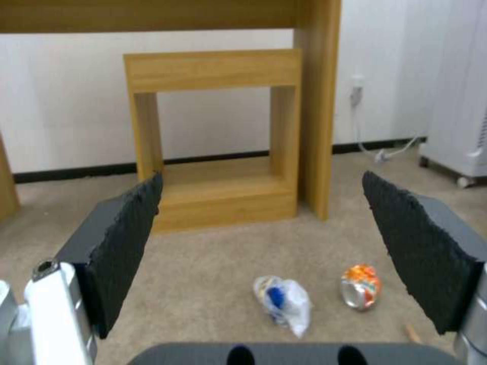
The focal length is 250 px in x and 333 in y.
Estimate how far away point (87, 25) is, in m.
0.996
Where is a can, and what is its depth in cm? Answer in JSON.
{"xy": [360, 285], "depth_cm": 58.8}
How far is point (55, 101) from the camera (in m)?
1.281
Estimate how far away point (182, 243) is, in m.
0.845
